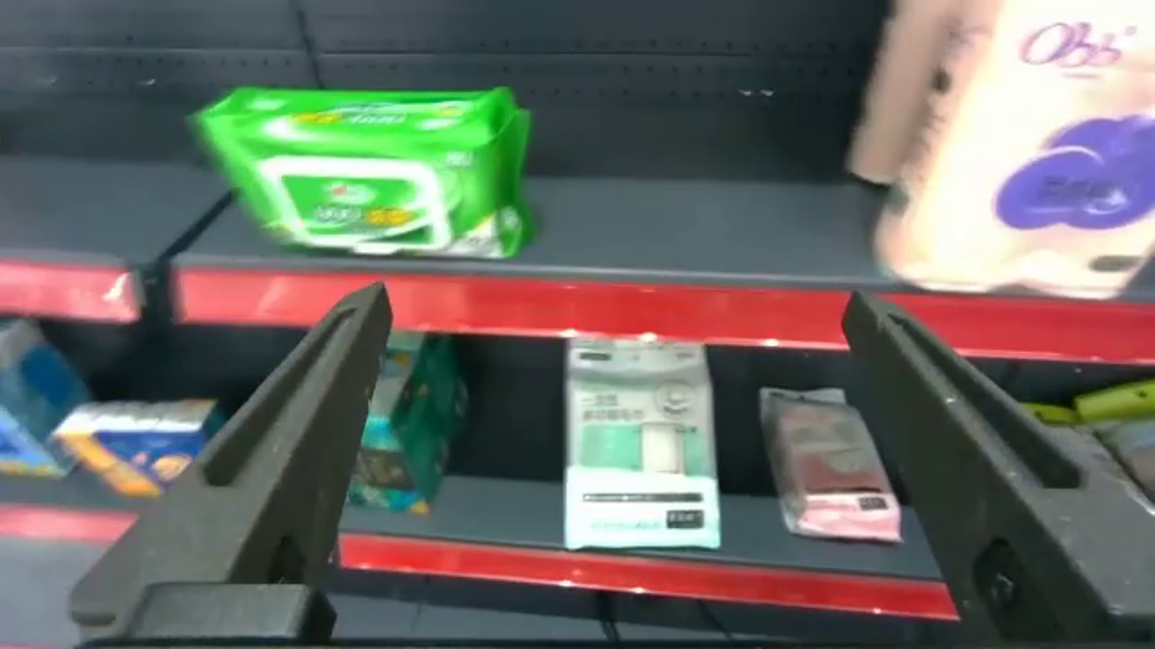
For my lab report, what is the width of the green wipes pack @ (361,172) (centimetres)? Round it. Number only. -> 10
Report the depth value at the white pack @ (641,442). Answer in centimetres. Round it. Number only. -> 66
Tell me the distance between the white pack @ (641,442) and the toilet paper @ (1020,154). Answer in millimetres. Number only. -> 438
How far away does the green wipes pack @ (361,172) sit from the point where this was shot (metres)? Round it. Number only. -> 0.35
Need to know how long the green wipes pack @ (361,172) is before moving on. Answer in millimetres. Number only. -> 188
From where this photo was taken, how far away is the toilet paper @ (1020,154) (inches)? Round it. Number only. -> 13
